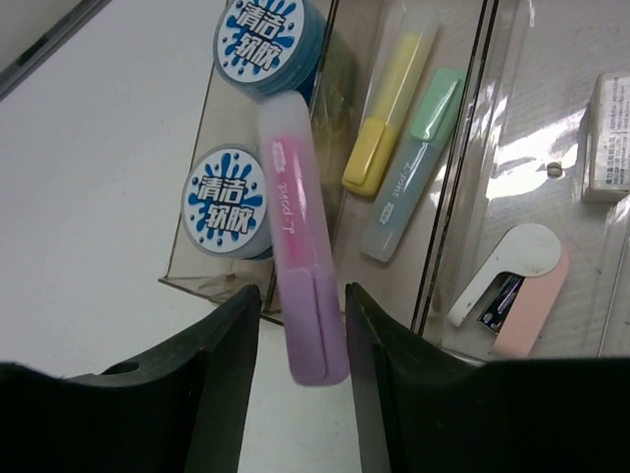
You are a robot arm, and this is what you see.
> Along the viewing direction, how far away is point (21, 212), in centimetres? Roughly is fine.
45 centimetres.
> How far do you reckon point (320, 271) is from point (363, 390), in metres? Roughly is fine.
0.06 metres.
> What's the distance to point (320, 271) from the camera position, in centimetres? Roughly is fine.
15 centimetres.
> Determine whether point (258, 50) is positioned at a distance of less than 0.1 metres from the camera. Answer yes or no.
No.
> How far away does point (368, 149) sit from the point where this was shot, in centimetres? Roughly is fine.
24 centimetres.
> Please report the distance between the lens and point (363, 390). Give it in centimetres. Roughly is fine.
9 centimetres.
